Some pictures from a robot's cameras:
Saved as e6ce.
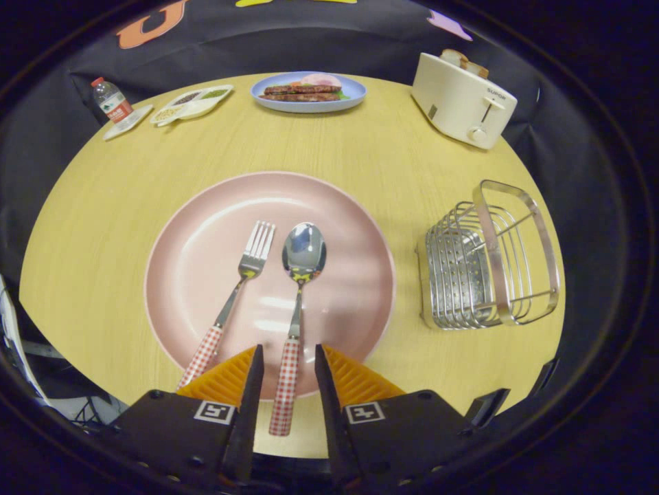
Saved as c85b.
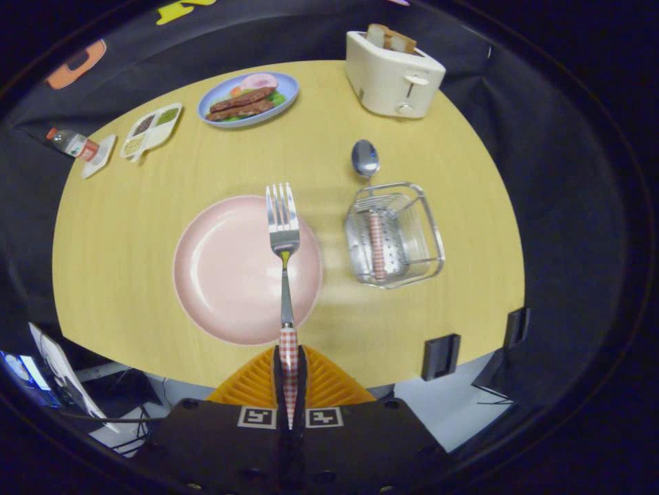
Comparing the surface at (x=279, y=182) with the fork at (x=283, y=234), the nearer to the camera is the fork at (x=283, y=234).
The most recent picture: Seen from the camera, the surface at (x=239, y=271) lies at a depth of 10.9 inches.
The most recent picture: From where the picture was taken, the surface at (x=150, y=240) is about 11.0 inches away.
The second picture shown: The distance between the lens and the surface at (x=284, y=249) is 6.4 inches.
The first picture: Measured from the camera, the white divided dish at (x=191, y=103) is 10.9 inches away.
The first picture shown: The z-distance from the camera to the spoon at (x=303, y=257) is 7.0 inches.
